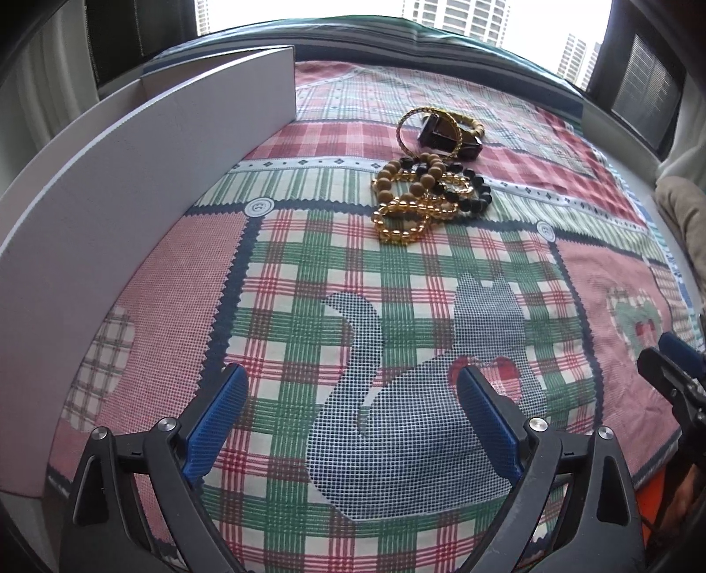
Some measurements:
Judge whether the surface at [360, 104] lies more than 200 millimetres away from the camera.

yes

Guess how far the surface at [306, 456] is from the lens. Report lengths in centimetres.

I'd say 10.3 centimetres.

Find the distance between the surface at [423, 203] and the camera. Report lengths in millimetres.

Depth: 185 millimetres.

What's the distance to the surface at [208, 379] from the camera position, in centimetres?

The depth is 12.1 centimetres.

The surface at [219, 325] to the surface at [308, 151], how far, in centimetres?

It comes to 18.4 centimetres.

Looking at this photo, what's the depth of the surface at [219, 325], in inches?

Close to 5.4 inches.

